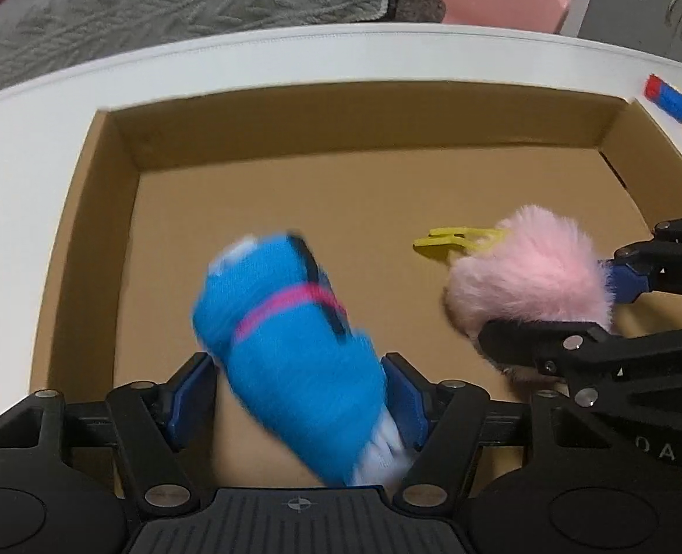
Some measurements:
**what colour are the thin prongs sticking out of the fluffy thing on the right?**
yellow

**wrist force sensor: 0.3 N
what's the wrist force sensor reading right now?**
the wrist force sensor reads 0.3 N.

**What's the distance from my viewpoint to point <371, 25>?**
The distance between the lens and point <371, 25> is 13.0 in.

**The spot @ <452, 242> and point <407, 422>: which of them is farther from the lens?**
Of the pair the spot @ <452, 242> and point <407, 422>, the one farther out is the spot @ <452, 242>.

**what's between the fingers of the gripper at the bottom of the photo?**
a blue sock-like knitted thing

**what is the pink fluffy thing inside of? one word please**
box

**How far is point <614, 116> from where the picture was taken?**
The distance between the lens and point <614, 116> is 9.4 in.

